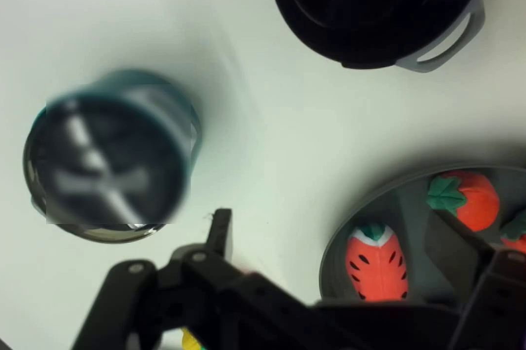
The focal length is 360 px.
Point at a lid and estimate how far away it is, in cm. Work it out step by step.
Pixel: (105, 162)
Edges: (30, 133), (176, 206)
Span in the image = sqrt((176 - 30)^2 + (206 - 133)^2) = 163 px
Physical span: about 10.9 cm
Distance = focal length * physical span / span in the image = 360 * 10.9 / 163 = 24.1 cm
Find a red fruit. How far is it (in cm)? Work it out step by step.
Pixel: (375, 260)
Edges: (346, 266), (404, 259)
Span in the image = sqrt((404 - 346)^2 + (266 - 259)^2) = 58 px
Physical span: about 5.3 cm
Distance = focal length * physical span / span in the image = 360 * 5.3 / 58 = 32.9 cm
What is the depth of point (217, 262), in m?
0.113
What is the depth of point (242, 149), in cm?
33.7
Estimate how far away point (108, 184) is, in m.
0.245
